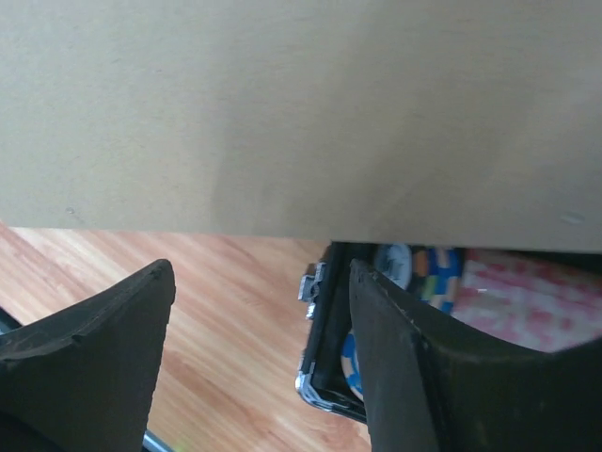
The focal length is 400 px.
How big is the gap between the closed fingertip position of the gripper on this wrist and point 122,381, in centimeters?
6.2

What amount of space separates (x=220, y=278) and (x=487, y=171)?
0.509 feet

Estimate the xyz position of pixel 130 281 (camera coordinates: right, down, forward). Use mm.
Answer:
(-51, 17, 118)

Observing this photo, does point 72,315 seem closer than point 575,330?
Yes

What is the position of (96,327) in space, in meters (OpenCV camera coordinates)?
(-0.044, 0.022, 0.084)

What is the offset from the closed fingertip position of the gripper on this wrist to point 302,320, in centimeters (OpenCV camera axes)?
(1.7, 3.5, 7.7)

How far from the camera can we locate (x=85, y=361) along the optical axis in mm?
78

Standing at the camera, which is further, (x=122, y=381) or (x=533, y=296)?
(x=533, y=296)

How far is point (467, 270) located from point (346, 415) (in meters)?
0.09

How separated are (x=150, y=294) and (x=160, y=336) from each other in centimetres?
1.9

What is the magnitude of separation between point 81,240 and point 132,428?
18.2 cm

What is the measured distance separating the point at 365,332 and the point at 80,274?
0.714 ft

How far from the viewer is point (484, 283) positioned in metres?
0.15

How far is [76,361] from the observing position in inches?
2.94

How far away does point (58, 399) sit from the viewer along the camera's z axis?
68 mm

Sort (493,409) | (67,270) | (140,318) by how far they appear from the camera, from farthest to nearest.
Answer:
1. (67,270)
2. (140,318)
3. (493,409)

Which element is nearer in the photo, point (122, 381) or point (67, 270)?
point (122, 381)

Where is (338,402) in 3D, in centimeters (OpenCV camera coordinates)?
(1.7, 8.3, 19.1)

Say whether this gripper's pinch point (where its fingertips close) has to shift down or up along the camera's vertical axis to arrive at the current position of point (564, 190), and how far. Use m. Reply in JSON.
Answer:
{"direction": "up", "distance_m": 0.028}

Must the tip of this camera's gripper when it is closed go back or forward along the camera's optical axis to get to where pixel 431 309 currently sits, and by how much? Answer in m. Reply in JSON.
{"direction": "back", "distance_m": 0.050}

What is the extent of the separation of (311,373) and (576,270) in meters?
0.11

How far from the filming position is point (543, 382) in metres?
0.05

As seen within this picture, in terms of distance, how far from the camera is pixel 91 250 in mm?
251

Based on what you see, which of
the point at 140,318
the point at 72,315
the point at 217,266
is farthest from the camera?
the point at 217,266

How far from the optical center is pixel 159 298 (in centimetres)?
12.9

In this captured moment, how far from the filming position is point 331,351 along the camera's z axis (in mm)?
186

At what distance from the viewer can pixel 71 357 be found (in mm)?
73
